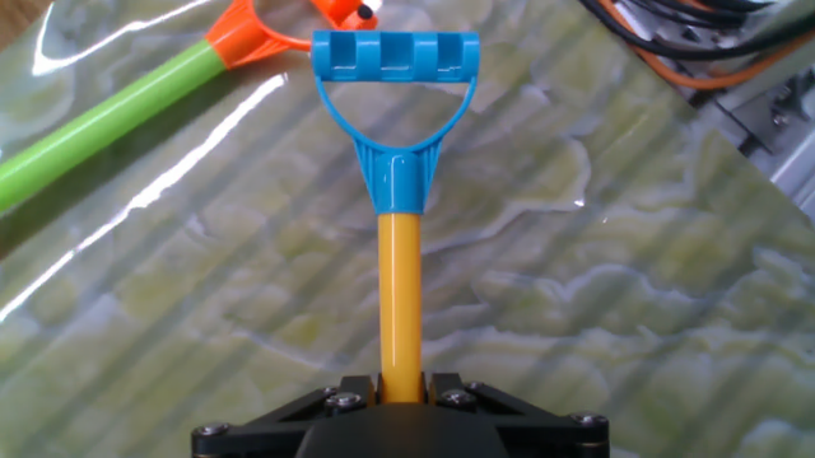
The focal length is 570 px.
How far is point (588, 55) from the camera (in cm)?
34.6
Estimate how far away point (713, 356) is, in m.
0.318
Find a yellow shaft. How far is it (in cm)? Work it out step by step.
Pixel: (400, 239)
Opposite edges: (381, 308), (420, 308)
Apparent span = 420 - 381 = 39 px
True span ≈ 1.1 cm
Depth = focal length · true span / apparent span = 570 · 1.1 / 39 = 16.1 cm
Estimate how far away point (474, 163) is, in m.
0.332
